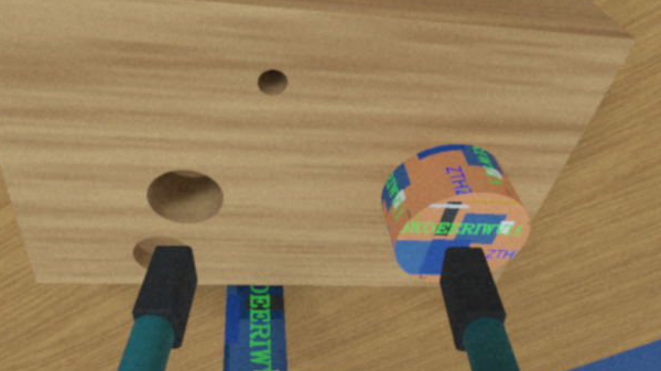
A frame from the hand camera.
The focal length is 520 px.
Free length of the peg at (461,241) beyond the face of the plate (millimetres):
24
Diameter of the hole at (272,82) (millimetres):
9
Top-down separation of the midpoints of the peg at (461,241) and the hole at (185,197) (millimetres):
92
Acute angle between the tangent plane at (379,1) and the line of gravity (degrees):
0
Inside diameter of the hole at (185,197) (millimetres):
26
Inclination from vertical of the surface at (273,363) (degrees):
0
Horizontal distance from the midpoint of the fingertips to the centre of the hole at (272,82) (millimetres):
29
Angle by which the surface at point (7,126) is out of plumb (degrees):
90
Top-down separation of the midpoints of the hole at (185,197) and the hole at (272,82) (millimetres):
56
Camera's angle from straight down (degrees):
44
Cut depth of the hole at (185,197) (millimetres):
25
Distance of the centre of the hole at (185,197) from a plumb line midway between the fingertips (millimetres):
45
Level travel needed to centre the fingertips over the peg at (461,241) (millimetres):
55
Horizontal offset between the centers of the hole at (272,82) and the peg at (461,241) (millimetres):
78
